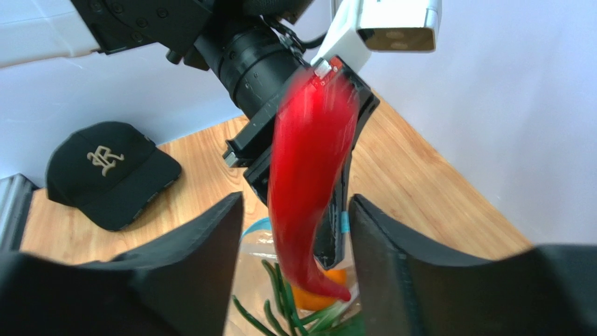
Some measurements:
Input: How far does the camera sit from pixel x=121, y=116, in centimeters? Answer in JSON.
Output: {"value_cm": 59.8}
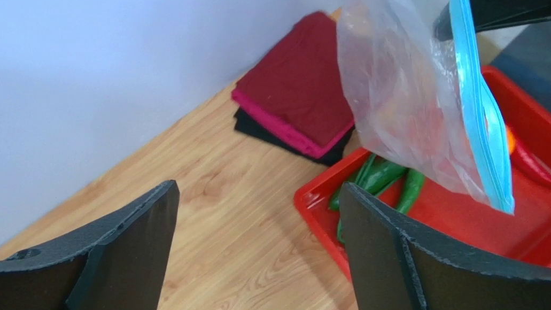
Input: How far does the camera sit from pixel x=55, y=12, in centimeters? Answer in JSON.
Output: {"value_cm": 36.8}
